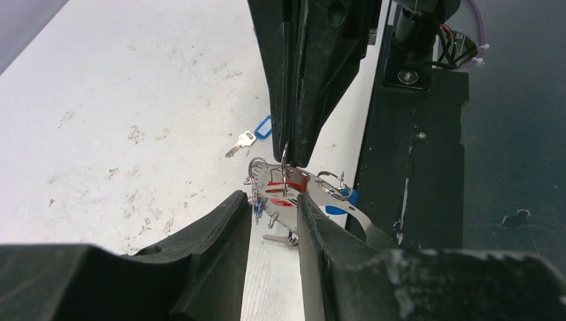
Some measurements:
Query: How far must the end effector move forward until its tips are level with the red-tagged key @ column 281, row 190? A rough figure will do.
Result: 17 millimeters in the pointing direction.
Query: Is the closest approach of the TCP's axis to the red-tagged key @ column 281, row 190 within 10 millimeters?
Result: No
